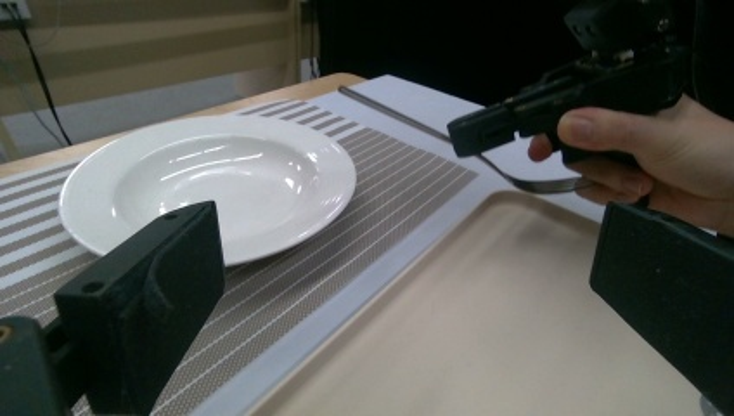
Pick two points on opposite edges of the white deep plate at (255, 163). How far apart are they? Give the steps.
Real span ~ 20.3 cm
Edge pixels: (61, 190), (352, 190)
Span in the image = 352 - 61 = 291 px
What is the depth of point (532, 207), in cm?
34.0
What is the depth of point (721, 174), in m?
0.221
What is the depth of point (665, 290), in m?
0.077
